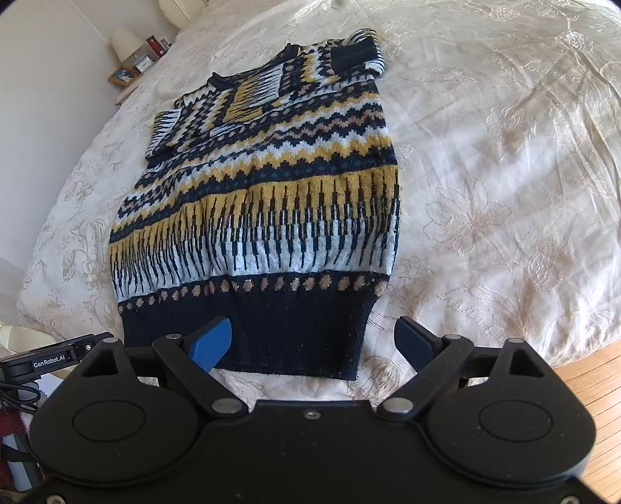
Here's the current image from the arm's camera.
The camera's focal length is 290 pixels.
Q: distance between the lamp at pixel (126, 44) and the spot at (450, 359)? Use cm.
~227.5 cm
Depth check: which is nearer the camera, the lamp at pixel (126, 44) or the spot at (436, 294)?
The spot at (436, 294)
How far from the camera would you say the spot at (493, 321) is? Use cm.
~18.4 cm
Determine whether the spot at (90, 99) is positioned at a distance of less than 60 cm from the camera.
No
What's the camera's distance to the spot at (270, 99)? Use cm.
~35.8 cm
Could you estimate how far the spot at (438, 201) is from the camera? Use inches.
~8.7 in
